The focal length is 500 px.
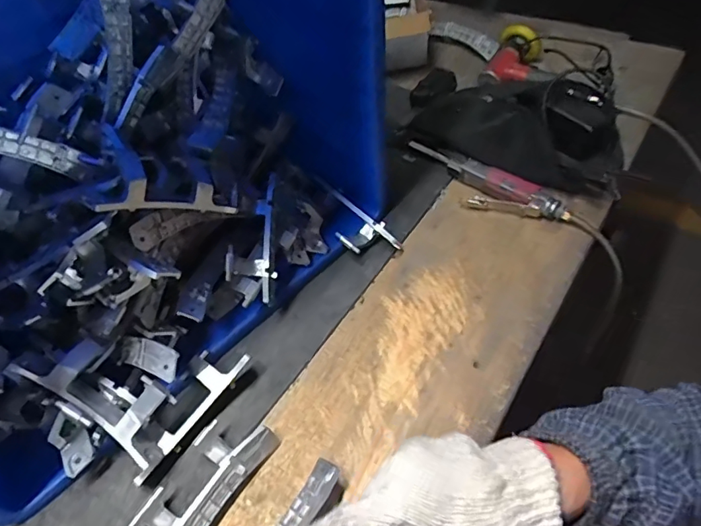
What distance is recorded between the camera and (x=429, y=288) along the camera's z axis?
23.22 inches

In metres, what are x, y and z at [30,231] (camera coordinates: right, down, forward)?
(-0.329, -0.032, 0.504)

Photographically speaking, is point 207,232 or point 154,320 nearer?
point 154,320

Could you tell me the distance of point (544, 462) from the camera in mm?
321

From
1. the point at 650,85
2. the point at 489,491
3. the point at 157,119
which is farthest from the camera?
the point at 650,85

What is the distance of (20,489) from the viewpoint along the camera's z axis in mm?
481

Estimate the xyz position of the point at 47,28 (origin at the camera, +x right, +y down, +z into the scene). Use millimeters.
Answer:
(-311, -241, 504)

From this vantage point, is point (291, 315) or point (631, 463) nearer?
point (631, 463)

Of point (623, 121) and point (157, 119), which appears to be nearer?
point (157, 119)

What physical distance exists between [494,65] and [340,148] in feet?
1.305

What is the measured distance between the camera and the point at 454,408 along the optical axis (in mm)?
495

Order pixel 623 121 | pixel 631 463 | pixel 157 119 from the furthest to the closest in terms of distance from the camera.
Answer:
pixel 623 121 > pixel 157 119 > pixel 631 463

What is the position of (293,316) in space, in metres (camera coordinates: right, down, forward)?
(-0.066, 0.062, 0.582)

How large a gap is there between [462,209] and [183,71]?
0.380 meters

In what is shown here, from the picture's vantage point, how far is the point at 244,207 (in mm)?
561

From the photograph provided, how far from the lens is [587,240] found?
62.3 centimetres

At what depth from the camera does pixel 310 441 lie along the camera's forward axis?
1.589 feet

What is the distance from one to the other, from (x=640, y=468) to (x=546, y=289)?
261 mm

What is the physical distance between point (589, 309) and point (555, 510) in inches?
17.28

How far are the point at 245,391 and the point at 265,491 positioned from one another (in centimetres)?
10.2

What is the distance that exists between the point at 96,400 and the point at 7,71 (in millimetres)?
353

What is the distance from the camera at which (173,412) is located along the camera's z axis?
0.485m

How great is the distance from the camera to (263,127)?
25.92 inches
